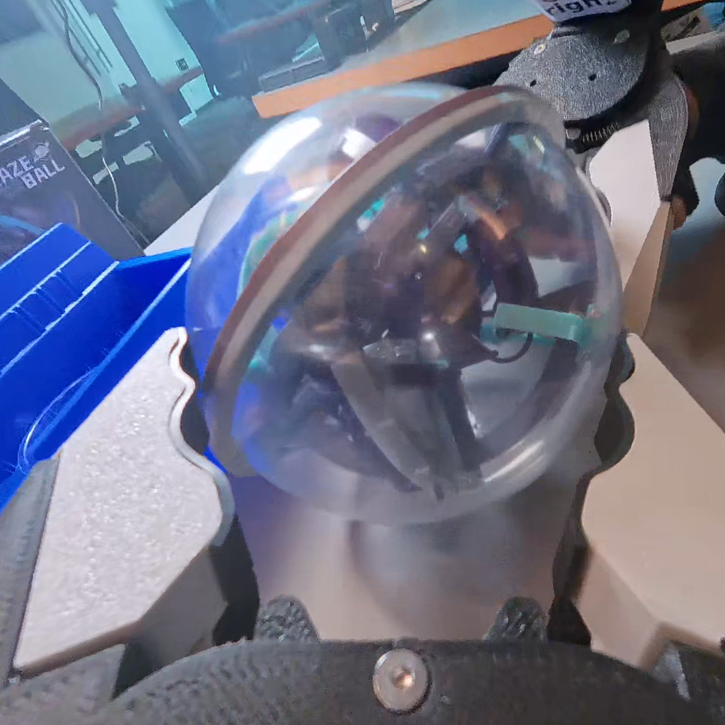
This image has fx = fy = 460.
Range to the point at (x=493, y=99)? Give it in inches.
~4.5 inches
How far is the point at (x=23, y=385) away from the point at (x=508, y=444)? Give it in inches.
~14.8 inches
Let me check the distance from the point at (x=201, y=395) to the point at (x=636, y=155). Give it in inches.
~7.5 inches
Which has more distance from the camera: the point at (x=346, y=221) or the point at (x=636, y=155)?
The point at (x=636, y=155)
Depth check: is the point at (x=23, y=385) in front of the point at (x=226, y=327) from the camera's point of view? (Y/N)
N
